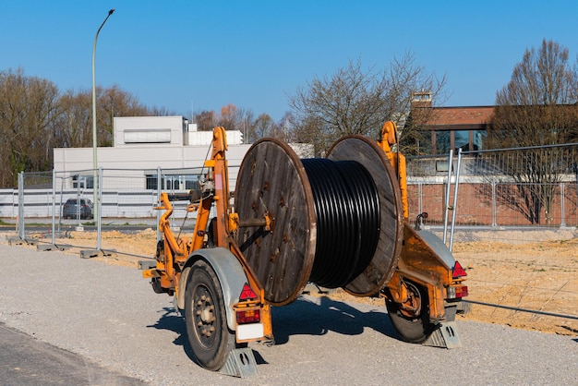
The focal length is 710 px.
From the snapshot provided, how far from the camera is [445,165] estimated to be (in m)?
11.8

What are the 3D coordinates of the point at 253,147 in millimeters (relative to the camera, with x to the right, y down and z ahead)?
(-369, -475, 7367)

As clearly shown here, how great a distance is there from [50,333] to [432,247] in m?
4.75

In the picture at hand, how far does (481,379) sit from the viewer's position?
6.51m

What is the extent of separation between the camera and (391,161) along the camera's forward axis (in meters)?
7.80

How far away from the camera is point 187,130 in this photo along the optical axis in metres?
53.8

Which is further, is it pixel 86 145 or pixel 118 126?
pixel 86 145

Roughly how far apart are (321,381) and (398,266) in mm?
1808

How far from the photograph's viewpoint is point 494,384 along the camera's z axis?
634cm

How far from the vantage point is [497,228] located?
46.7 ft

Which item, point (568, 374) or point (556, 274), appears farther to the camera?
point (556, 274)

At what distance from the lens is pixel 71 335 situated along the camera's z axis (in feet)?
28.2

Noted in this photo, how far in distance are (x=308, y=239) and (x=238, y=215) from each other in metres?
1.39

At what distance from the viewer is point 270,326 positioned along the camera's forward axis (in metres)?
6.63

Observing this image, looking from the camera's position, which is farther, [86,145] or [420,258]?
[86,145]

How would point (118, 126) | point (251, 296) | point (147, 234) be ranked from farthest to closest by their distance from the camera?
point (118, 126)
point (147, 234)
point (251, 296)

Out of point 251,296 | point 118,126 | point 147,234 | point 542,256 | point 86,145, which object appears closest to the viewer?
point 251,296

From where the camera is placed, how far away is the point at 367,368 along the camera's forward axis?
22.7ft

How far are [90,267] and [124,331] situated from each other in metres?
7.38

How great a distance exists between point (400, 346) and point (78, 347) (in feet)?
11.8

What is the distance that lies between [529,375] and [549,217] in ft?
29.5

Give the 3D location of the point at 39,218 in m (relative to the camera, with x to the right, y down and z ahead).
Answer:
(-10.82, 1.10, 30.70)

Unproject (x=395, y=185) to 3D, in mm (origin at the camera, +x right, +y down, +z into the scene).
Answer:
(1055, -78, 7012)
